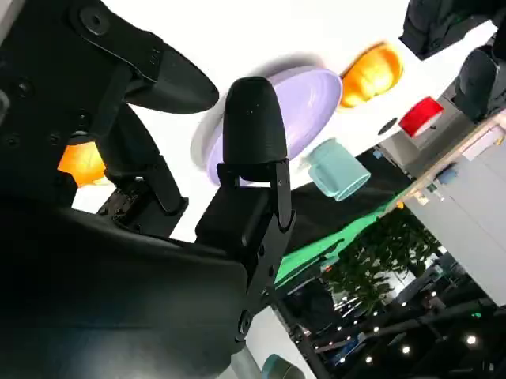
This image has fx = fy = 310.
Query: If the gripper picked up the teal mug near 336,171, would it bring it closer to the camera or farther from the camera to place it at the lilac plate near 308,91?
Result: closer
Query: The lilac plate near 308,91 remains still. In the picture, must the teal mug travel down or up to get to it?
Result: up
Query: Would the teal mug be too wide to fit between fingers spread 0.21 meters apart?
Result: no
